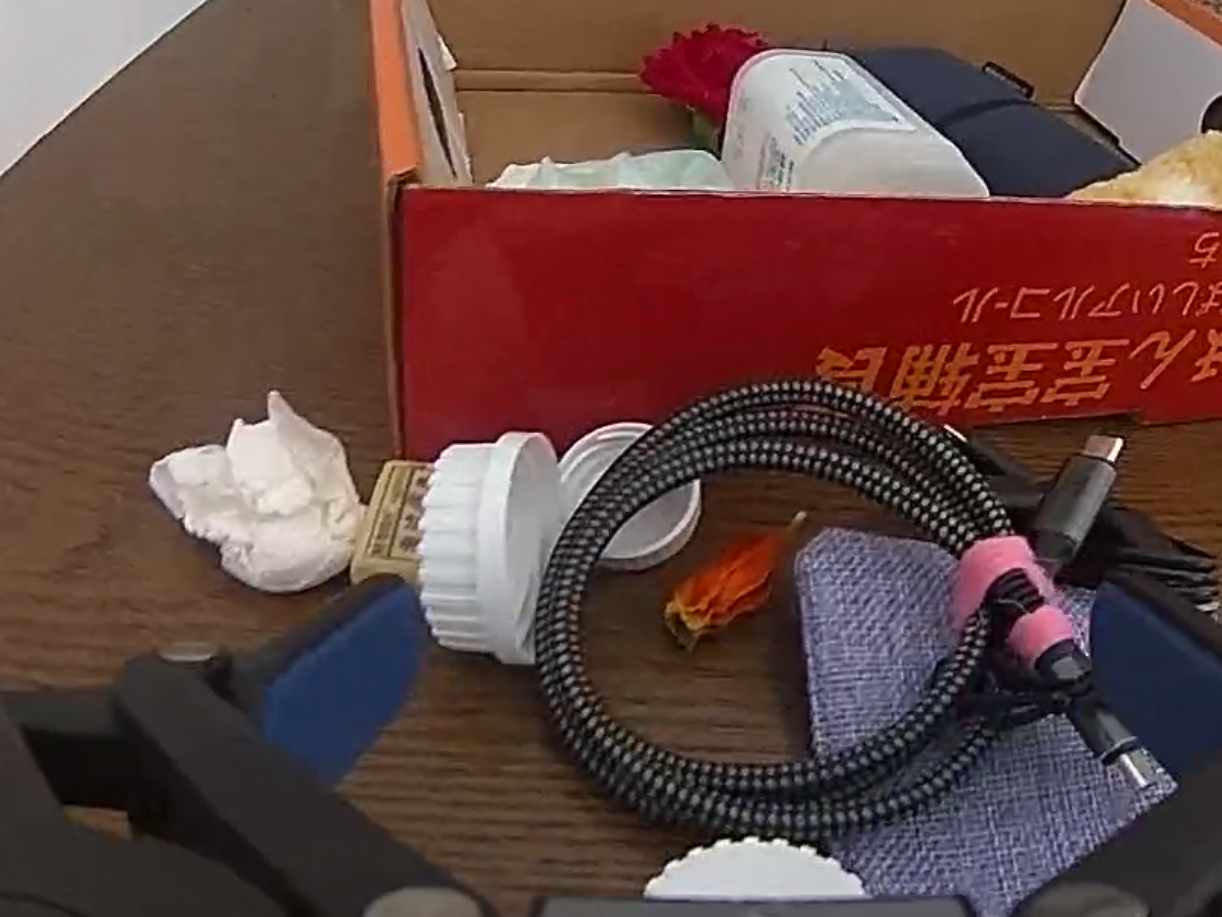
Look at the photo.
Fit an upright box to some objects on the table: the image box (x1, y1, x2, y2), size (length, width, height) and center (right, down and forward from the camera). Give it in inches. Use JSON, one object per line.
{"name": "white plastic bottle cap", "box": [417, 431, 563, 665], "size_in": [1.2, 0.8, 1.6], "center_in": [-0.9, 0.8, 7.9]}
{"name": "crumpled white tissue", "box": [147, 390, 363, 594], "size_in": [1.5, 1.3, 0.9], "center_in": [-2.7, 0.5, 8.5]}

